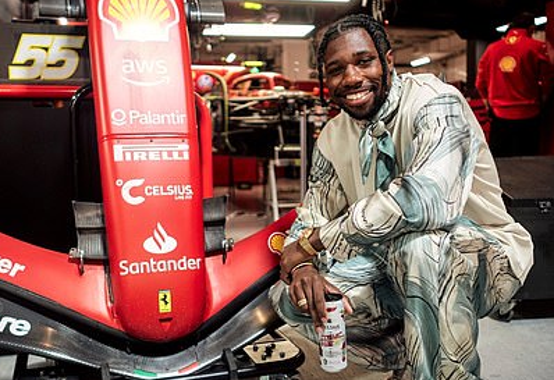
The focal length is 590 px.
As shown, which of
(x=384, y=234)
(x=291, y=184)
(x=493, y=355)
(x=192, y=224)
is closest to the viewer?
(x=384, y=234)

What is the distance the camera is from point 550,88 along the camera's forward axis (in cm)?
672

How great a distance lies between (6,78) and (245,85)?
221 inches

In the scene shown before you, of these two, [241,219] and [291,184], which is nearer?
[241,219]

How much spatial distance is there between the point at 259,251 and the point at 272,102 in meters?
4.13

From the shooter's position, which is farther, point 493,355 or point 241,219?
point 241,219

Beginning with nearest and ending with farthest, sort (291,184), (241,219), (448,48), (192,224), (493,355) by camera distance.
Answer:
1. (192,224)
2. (493,355)
3. (241,219)
4. (291,184)
5. (448,48)

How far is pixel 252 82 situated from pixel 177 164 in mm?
7388

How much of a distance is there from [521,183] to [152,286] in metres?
1.92

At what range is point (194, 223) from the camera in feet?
5.07

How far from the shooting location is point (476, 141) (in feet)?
4.66

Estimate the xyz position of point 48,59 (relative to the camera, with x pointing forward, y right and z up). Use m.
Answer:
(2.50, -0.96, 0.55)

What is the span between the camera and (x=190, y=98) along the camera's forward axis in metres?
1.55

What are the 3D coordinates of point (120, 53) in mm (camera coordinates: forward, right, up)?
(1499, -394, 340)

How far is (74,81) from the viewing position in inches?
94.4

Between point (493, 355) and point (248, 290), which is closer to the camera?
point (248, 290)

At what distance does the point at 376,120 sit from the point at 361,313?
0.51 metres

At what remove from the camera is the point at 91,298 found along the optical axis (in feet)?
5.00

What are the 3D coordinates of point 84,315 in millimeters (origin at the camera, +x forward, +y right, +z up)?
(1488, -497, -323)

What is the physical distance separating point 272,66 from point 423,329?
49.7 ft

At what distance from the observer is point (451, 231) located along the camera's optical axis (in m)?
1.40

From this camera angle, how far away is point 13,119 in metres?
2.24

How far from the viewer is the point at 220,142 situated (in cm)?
563
